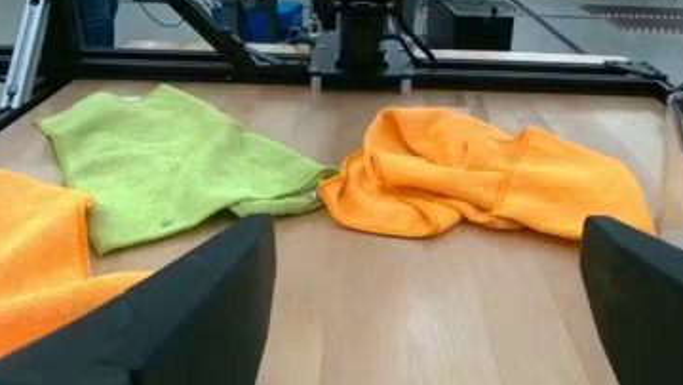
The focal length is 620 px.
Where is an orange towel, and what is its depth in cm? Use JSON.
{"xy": [442, 170], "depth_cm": 48.7}
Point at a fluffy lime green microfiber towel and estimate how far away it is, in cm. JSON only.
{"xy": [155, 151], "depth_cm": 53.0}
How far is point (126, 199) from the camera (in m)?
0.47
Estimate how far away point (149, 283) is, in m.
0.08
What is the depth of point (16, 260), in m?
0.38
